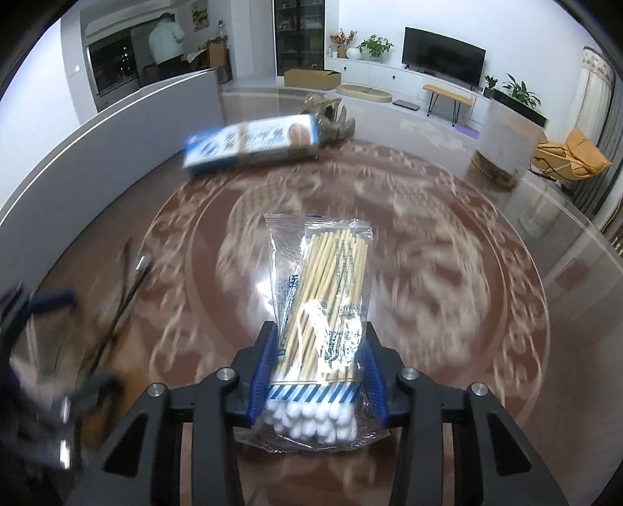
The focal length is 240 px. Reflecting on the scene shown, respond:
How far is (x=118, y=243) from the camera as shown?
0.574ft

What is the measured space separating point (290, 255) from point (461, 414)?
0.385ft

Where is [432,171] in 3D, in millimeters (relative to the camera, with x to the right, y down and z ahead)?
(134, -109, 239)

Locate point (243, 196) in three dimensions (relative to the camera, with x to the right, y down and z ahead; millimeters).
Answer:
(-65, -62, 204)

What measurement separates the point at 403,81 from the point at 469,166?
274.7cm

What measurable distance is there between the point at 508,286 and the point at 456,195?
0.365ft

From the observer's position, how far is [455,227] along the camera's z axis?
0.605ft

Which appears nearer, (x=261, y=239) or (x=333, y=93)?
(x=261, y=239)

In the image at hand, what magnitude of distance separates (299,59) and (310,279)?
379.7cm

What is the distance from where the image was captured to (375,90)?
87.40 inches

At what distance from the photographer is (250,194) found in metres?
0.21

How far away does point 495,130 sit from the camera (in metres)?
0.20

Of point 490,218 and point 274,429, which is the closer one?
point 274,429

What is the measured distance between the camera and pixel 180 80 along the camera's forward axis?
207 mm

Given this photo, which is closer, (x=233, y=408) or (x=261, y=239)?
(x=233, y=408)

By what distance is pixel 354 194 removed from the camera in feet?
0.68

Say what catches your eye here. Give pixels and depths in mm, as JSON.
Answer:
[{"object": "silvery ornament", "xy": [333, 117], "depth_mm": 258}]

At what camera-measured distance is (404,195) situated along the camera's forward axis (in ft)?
0.68
